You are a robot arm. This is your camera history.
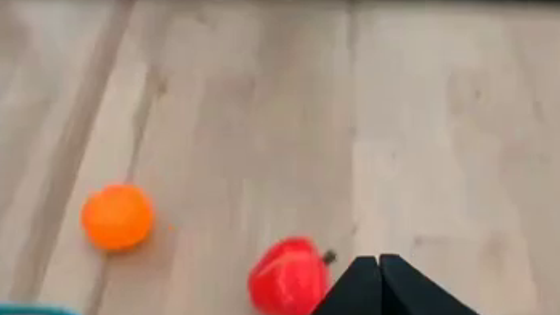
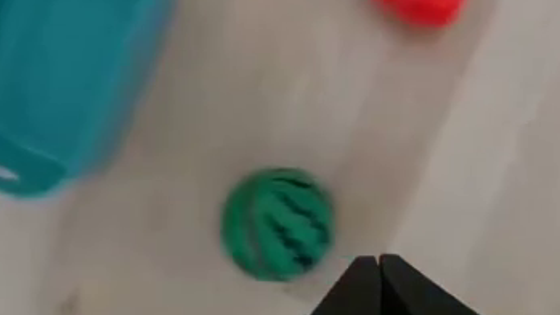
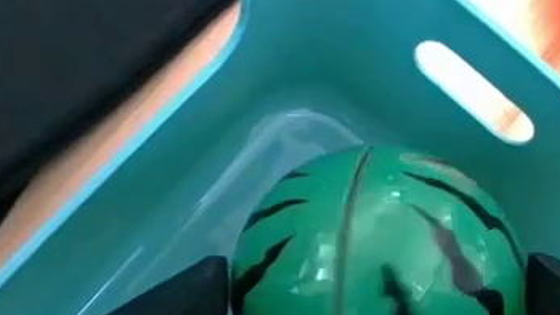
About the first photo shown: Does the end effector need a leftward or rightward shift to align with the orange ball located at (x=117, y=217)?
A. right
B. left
B.

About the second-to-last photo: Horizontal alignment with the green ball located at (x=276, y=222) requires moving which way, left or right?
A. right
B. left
B.

